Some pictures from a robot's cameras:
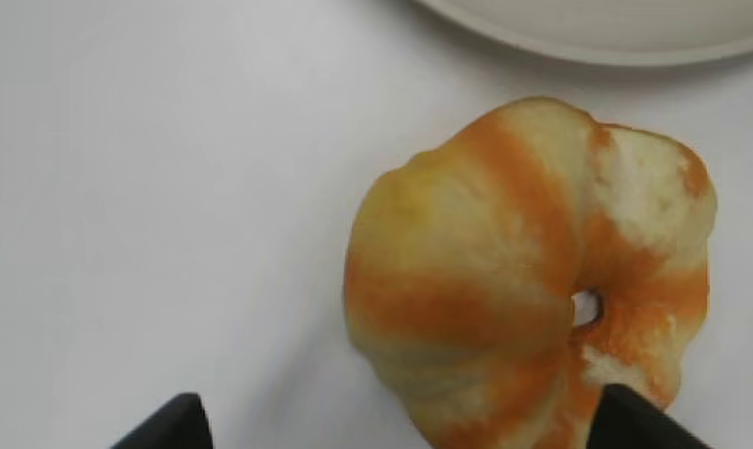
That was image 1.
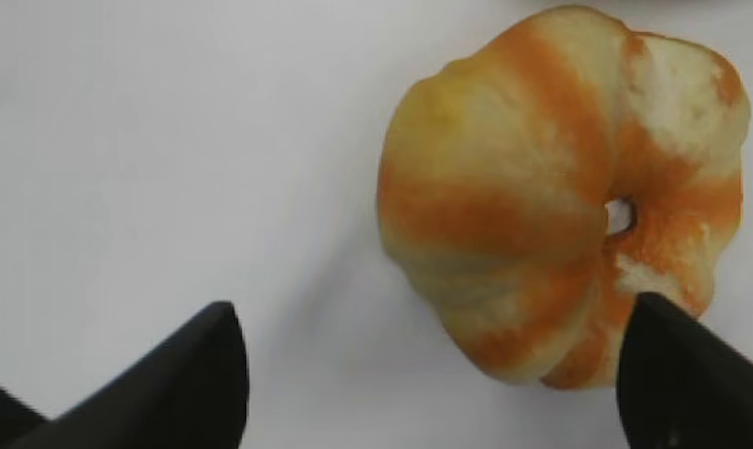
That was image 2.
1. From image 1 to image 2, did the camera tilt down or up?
Down.
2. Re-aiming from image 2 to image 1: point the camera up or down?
Up.
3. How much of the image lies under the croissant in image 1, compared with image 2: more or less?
Less.
